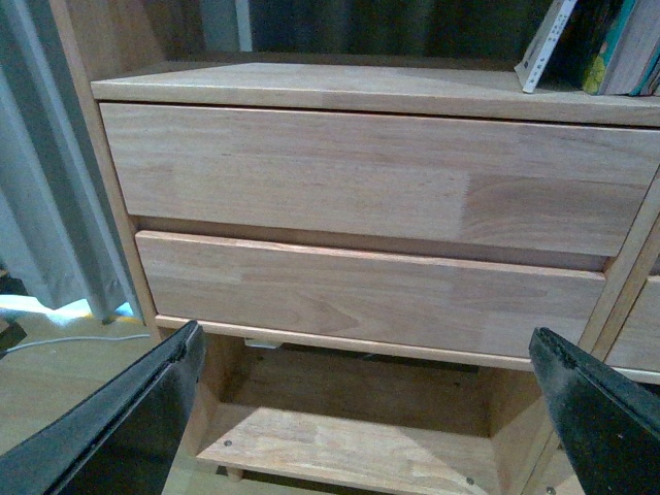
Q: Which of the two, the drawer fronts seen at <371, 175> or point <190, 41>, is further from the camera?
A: point <190, 41>
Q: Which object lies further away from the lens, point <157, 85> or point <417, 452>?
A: point <417, 452>
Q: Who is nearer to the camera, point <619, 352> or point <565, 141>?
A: point <565, 141>
